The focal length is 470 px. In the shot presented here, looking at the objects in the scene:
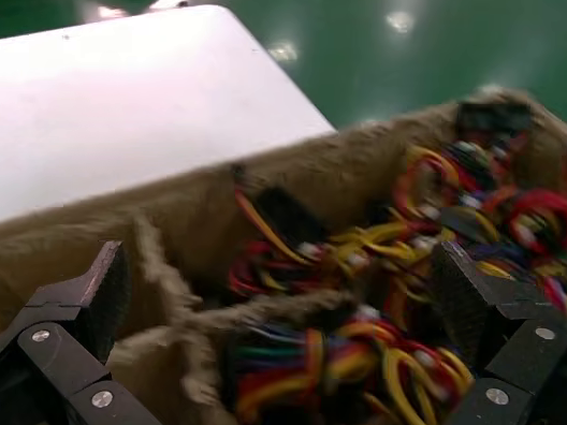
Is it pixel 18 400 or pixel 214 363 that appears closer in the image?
pixel 18 400

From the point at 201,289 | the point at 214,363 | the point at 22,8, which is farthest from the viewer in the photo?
the point at 22,8

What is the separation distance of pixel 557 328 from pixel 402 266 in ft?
0.366

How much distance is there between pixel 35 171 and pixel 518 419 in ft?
2.167

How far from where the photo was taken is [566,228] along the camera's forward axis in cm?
24.9

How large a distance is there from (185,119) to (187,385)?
575 mm

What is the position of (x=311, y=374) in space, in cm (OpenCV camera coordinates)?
(1.1, 6.6, 19.1)

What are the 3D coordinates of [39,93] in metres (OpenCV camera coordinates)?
(-0.393, -0.191, 0.726)

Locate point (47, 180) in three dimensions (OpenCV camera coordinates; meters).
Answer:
(-0.316, -0.043, 0.604)

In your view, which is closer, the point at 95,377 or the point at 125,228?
the point at 95,377

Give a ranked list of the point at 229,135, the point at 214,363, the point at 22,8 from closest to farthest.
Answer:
the point at 214,363 → the point at 229,135 → the point at 22,8

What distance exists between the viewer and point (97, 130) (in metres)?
0.681

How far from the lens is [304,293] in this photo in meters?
0.236

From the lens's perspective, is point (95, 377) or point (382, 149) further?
point (382, 149)

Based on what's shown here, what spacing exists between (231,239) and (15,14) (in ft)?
7.664

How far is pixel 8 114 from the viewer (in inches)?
26.94

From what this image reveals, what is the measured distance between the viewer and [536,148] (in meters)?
0.311

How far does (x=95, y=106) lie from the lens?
718mm

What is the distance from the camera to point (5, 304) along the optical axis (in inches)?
9.25

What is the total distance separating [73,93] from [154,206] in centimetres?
58.7

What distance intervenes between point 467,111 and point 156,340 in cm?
23.5

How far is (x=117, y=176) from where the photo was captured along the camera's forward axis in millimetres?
623

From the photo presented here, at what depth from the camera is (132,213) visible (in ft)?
0.794
